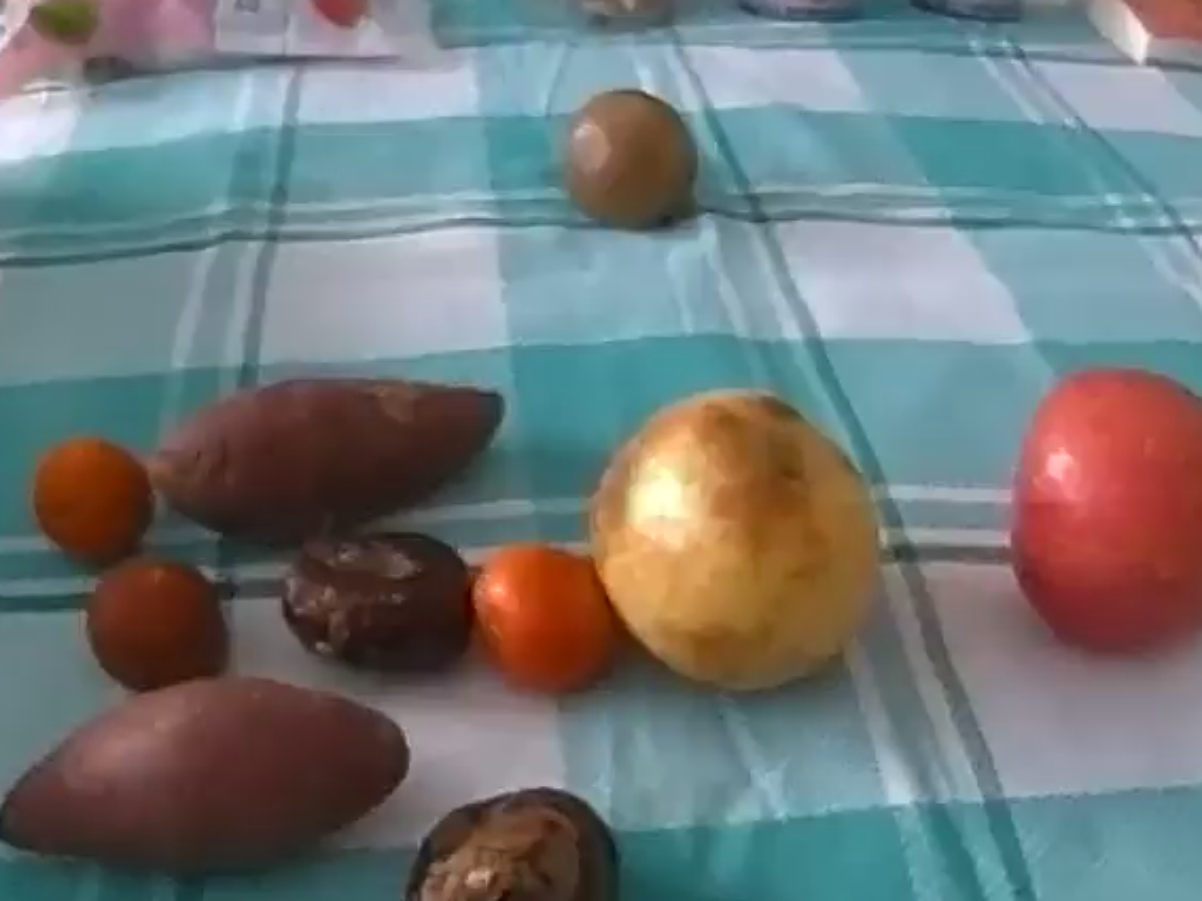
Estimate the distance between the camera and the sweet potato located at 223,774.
About 9.9 inches.
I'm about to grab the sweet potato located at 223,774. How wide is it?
About 1.5 inches.
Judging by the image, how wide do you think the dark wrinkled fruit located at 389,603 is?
About 1.7 inches.
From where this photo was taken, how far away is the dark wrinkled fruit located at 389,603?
About 11.5 inches.
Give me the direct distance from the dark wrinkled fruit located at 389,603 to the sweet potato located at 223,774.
About 2.4 inches.
